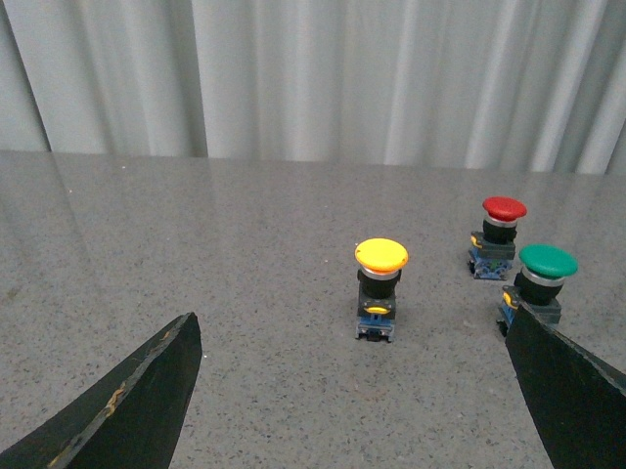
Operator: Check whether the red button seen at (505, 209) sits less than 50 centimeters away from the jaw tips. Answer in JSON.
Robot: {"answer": true}
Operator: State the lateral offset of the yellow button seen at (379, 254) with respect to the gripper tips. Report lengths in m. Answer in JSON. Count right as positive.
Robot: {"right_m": 0.040}
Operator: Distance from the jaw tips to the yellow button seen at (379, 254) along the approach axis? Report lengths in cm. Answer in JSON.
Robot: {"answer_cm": 16.4}
